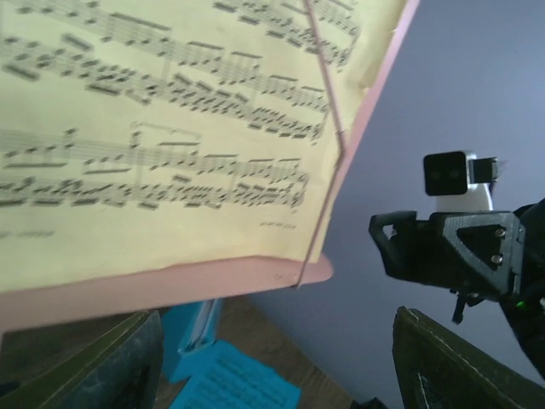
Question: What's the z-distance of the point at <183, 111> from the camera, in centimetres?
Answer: Looks like 15.4 centimetres.

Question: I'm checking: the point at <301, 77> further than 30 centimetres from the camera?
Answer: No.

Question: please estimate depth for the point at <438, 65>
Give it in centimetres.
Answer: About 66.6 centimetres from the camera.

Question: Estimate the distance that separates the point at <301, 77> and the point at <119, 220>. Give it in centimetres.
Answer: Around 12.3 centimetres, point to point.

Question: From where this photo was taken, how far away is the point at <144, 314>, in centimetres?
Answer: About 8.6 centimetres from the camera.

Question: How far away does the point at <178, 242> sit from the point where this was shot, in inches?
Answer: Around 7.0 inches.

